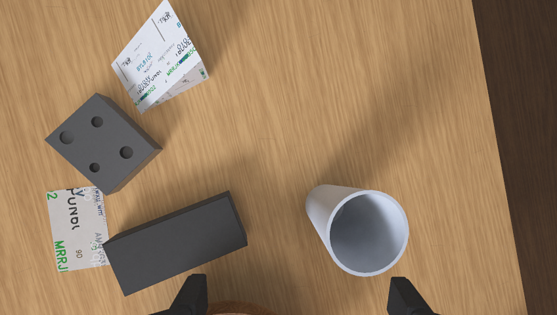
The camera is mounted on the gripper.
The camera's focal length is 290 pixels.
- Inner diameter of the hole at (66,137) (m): 0.013
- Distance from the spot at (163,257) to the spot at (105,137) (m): 0.129
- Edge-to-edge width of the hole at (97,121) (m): 0.011
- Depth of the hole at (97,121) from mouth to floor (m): 0.006
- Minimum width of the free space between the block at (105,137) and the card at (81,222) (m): 0.009
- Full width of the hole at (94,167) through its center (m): 0.009
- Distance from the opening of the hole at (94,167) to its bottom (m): 0.008
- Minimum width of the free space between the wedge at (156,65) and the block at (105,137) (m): 0.010
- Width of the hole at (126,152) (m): 0.012
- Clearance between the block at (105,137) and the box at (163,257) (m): 0.042
